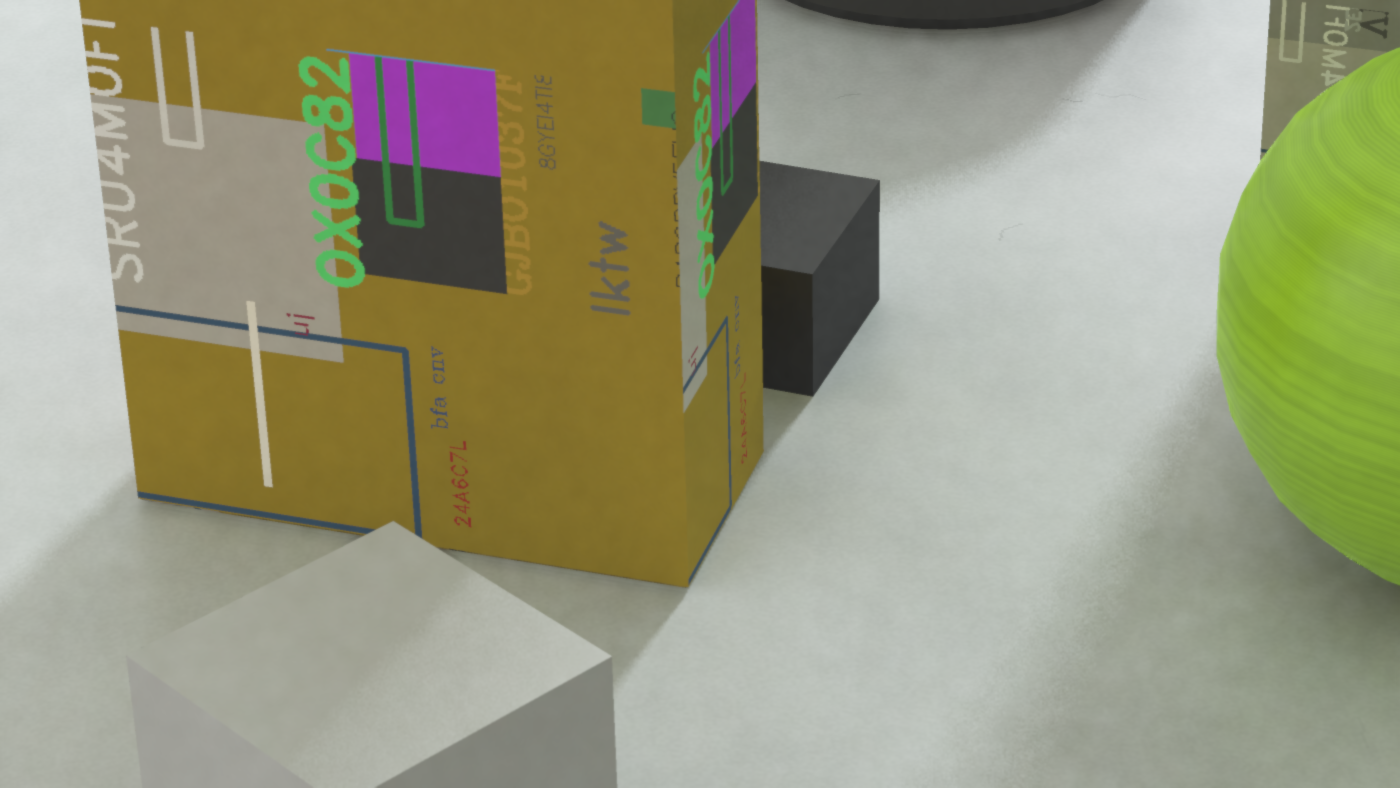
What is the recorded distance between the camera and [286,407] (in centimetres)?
55.2

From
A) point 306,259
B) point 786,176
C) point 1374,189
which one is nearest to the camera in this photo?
point 1374,189

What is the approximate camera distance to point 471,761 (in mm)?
450

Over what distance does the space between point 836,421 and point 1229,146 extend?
0.373ft

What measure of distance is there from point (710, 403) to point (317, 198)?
64 millimetres

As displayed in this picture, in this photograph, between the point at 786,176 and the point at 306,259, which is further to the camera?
the point at 786,176

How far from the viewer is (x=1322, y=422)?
0.509 metres

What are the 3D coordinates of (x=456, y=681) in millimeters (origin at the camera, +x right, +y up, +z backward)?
(-29, -35, -457)

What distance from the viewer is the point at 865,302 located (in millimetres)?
611

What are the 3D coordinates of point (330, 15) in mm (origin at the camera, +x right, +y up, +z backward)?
(-50, 52, -515)

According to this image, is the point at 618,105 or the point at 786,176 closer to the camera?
the point at 618,105

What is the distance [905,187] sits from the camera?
65.0 cm

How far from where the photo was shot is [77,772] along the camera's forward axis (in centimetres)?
51.4

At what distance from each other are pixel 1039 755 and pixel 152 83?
0.155 m

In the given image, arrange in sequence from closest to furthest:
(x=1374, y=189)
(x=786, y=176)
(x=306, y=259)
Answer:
(x=1374, y=189), (x=306, y=259), (x=786, y=176)

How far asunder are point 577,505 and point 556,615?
0.053 feet

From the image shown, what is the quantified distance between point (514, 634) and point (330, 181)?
0.301 ft

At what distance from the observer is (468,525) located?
0.553 m

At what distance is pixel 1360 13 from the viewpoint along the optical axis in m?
0.571

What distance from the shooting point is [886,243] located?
63.4 cm

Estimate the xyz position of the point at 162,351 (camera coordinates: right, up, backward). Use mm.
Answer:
(-79, 6, -554)

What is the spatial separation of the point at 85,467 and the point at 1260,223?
0.606ft
